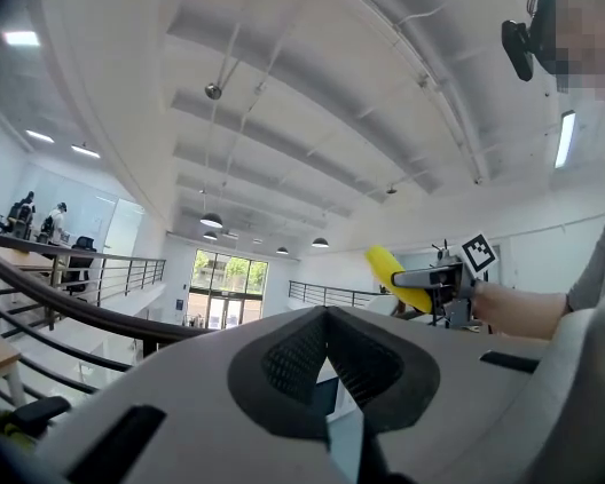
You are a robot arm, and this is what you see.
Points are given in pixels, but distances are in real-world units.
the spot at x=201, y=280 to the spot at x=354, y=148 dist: 24.5 ft
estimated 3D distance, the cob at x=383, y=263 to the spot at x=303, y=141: 11.2 ft
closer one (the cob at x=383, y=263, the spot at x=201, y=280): the cob at x=383, y=263
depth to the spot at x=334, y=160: 11.4 ft
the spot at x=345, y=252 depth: 19.5 ft
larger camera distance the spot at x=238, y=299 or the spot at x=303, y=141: the spot at x=238, y=299
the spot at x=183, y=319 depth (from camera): 21.2 ft
